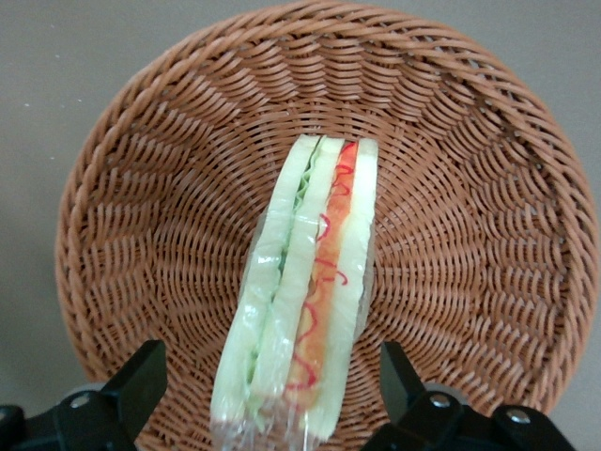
Q: How far should you strafe to line up with the sandwich at (x=310, y=282)? [m]
A: 0.015 m to the right
Q: In the camera on the hand, the sandwich at (x=310, y=282) is how much up or down from the gripper center line? [m]
A: 0.032 m up
